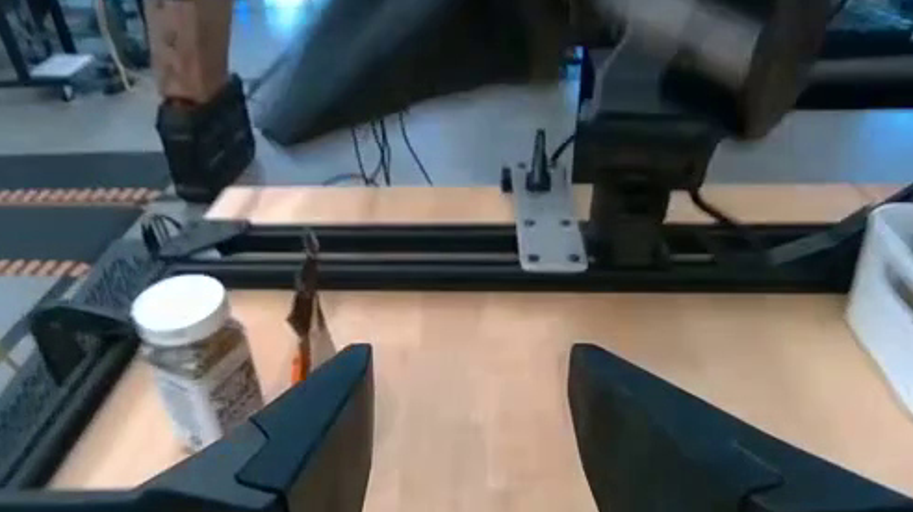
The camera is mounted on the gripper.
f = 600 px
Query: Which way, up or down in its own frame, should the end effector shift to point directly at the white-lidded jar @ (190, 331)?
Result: down
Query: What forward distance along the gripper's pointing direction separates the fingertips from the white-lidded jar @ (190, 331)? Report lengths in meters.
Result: approximately 0.169 m
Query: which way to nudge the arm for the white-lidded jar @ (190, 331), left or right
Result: left
